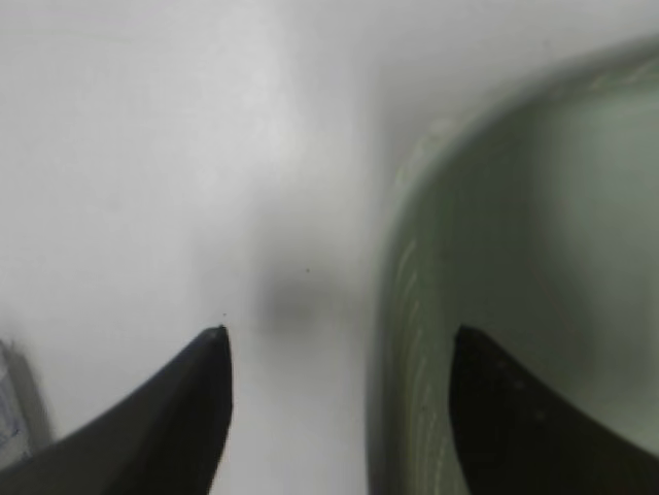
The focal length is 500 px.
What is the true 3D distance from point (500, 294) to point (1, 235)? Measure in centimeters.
16.7 centimeters
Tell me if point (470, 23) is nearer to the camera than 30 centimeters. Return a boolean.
true
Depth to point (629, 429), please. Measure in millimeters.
170 millimeters
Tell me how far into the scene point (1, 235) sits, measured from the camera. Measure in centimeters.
17.3 centimeters
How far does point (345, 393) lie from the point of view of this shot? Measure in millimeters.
181 millimeters
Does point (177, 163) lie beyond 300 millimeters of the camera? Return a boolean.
false
